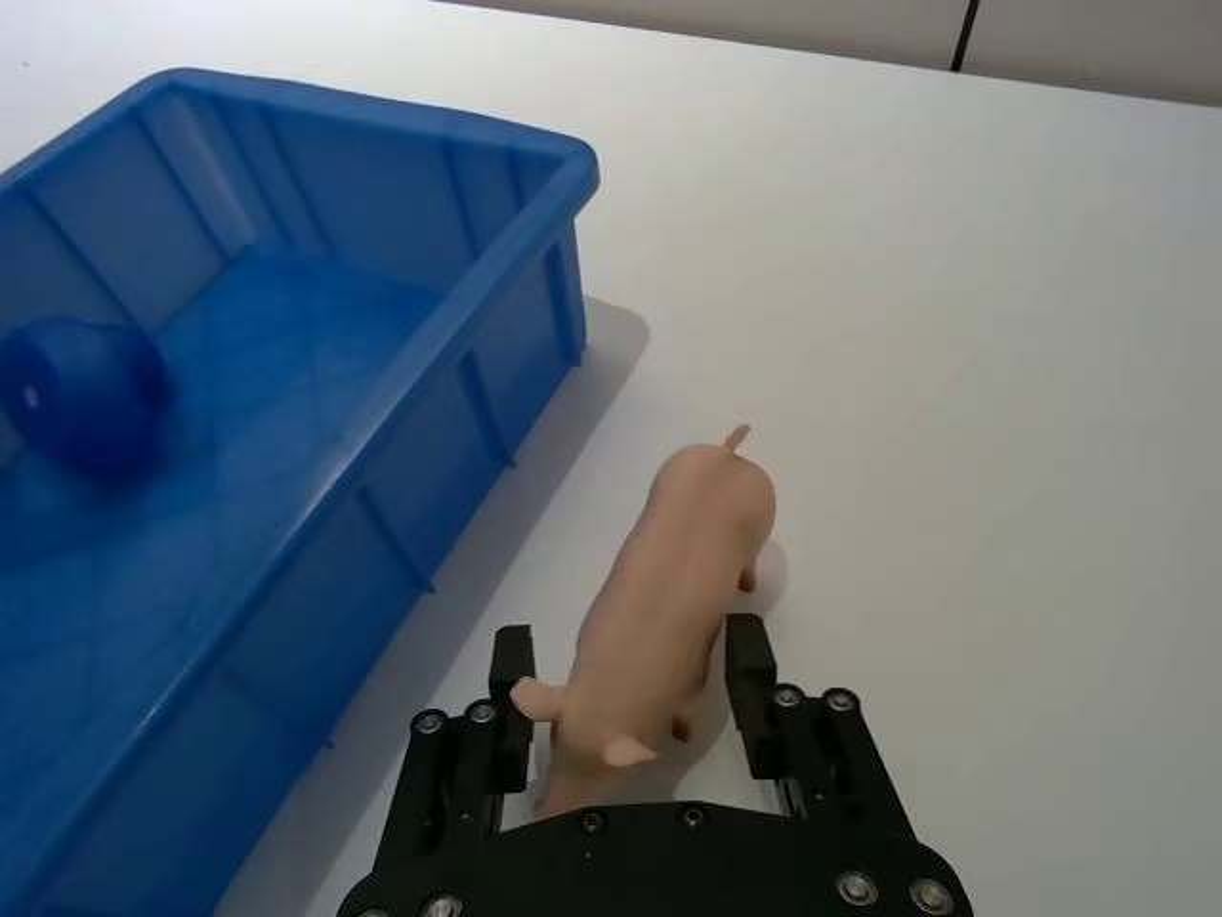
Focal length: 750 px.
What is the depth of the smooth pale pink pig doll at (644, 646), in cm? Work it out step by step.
Real span: about 9.2 cm
Opposite edges: (537, 812), (762, 468)
Span in the image = sqrt((762 - 537)^2 + (812 - 468)^2) = 411 px
Depth = focal length * real span / span in the image = 750 * 9.2 / 411 = 16.8 cm
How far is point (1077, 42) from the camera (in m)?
0.334
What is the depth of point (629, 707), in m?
0.149
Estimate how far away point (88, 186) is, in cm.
25.0
